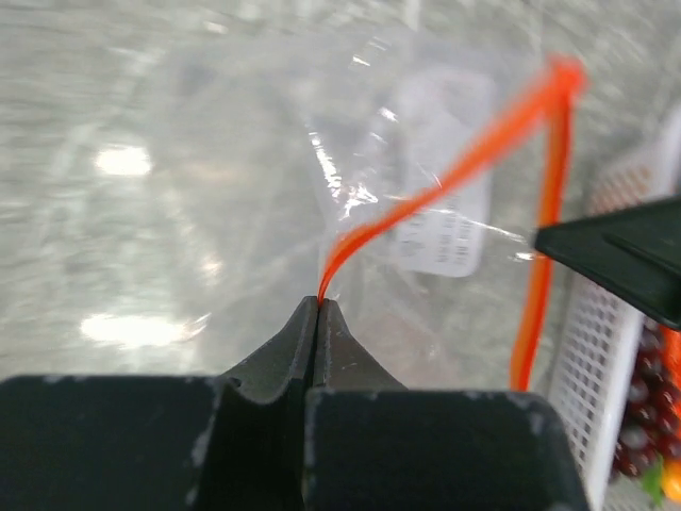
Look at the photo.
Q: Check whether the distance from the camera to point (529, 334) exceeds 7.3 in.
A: Yes
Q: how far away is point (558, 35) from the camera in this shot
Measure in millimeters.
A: 348 mm from the camera.
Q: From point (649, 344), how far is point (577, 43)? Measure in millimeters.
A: Around 258 mm, point to point.
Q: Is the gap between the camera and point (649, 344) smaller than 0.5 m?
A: Yes
